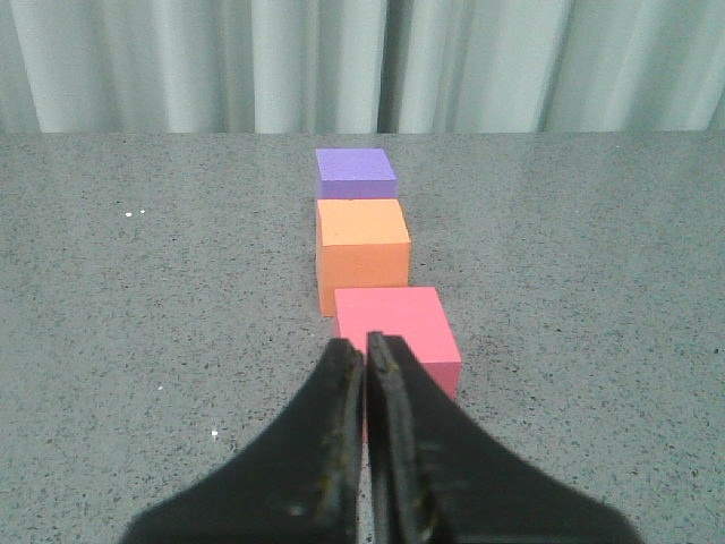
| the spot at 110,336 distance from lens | 364 millimeters. |
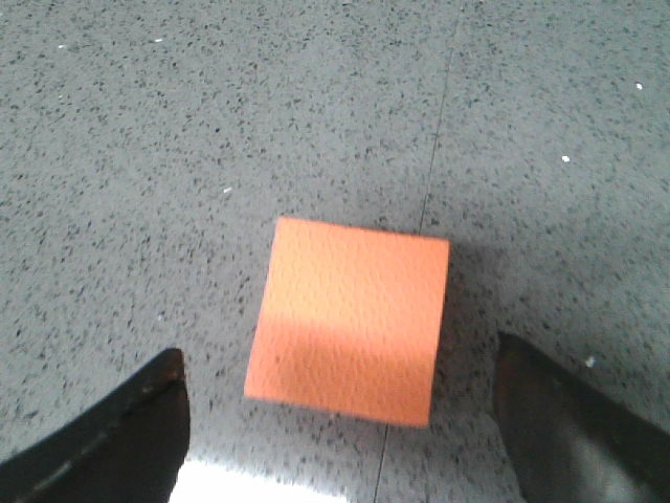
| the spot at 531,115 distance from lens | 252 millimeters. |
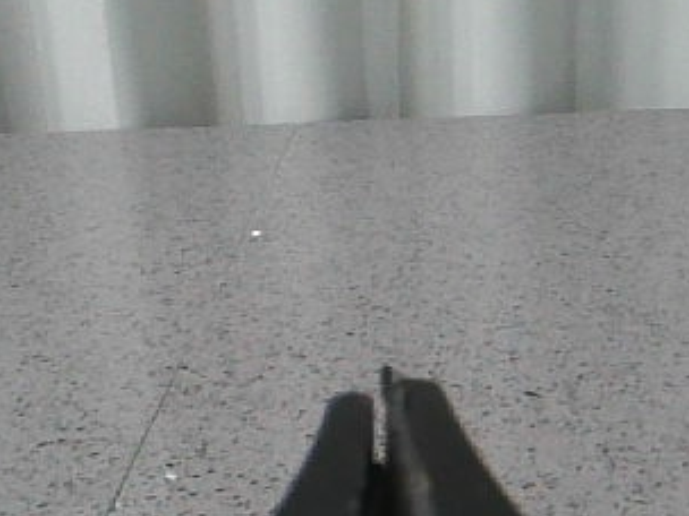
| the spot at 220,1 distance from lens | 721 millimeters. |
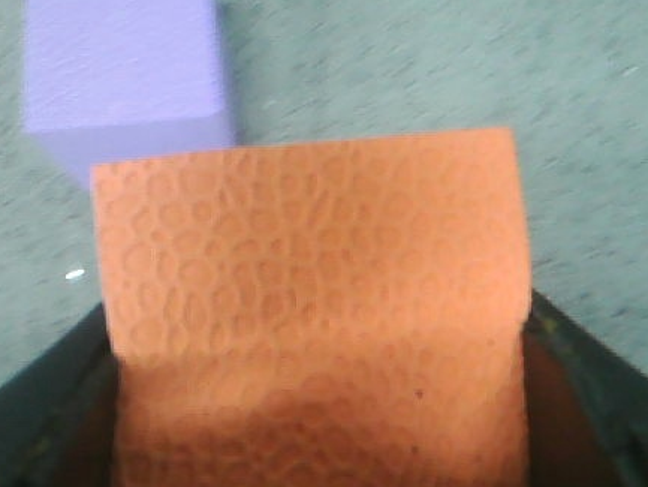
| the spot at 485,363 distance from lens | 103 millimeters. |
